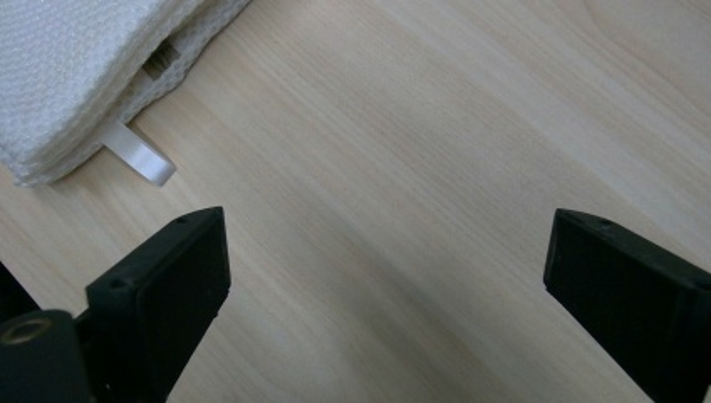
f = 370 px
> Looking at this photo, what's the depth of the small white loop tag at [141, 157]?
It's 0.156 m away.
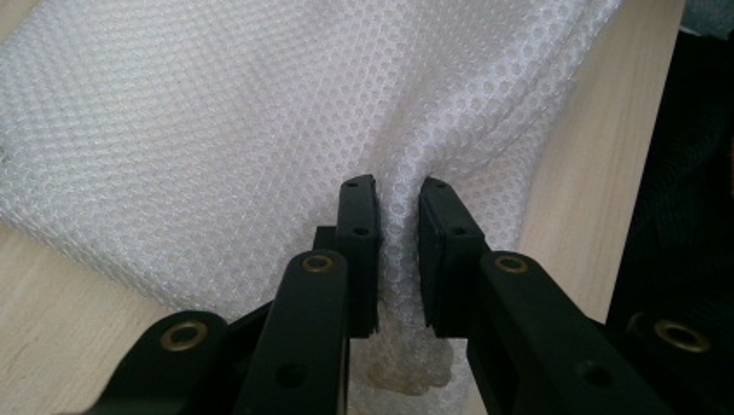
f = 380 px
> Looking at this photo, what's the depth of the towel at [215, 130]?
It's 0.137 m away.
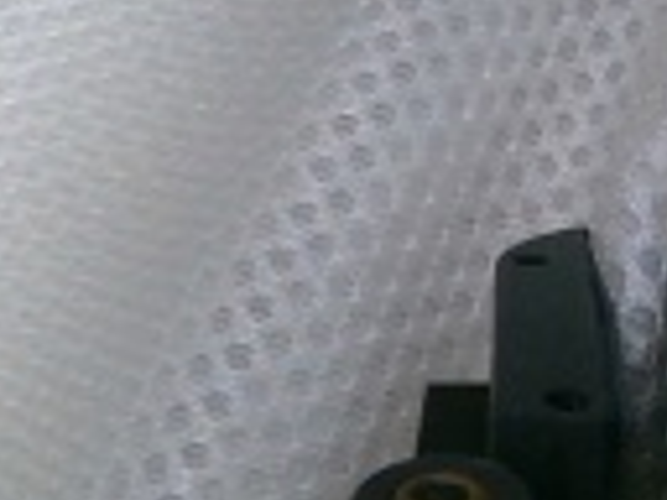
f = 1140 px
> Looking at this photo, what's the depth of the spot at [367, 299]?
It's 0.114 m away.
